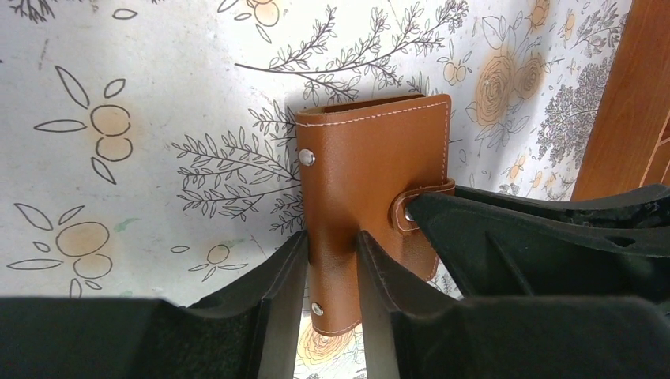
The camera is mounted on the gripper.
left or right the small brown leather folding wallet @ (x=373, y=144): right
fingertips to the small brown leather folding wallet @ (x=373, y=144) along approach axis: 2 centimeters
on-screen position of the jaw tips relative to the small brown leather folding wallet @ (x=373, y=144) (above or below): below
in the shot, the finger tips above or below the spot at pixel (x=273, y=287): above
